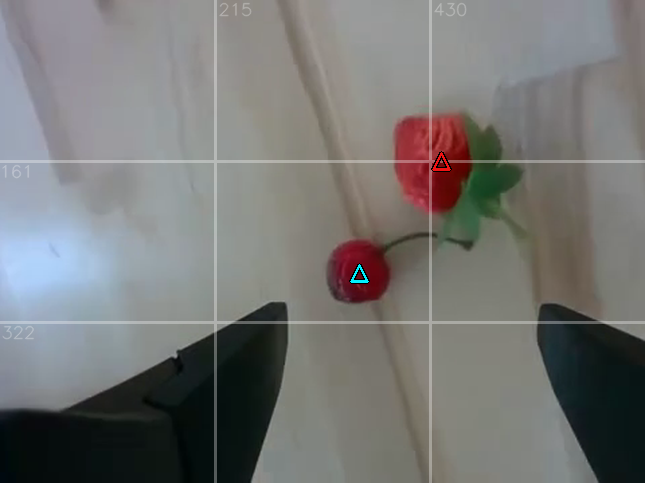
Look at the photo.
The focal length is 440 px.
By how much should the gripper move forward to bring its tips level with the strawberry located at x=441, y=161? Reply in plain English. The along-axis distance from the fingertips to the strawberry located at x=441, y=161 works out to 2.8 centimeters.
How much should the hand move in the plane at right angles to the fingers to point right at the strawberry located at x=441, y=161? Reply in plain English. Lining the jaws up with the strawberry located at x=441, y=161 requires a translation of 0.9 centimeters right and 3.6 centimeters up.
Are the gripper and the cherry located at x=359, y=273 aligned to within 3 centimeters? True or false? true
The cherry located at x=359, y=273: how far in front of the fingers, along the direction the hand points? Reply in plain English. In the pointing direction, the distance still to close between the jaws and the cherry located at x=359, y=273 is 3.7 centimeters.
